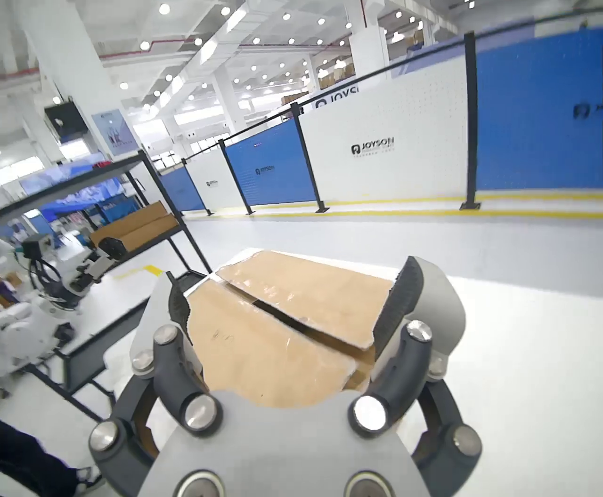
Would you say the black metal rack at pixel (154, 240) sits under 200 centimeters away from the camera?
Yes.
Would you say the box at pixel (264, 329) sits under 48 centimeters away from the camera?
Yes.
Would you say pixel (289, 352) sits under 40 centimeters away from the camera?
Yes.
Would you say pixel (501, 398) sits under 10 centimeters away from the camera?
No.
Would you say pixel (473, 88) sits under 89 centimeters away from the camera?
No.
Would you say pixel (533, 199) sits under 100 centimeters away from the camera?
No.
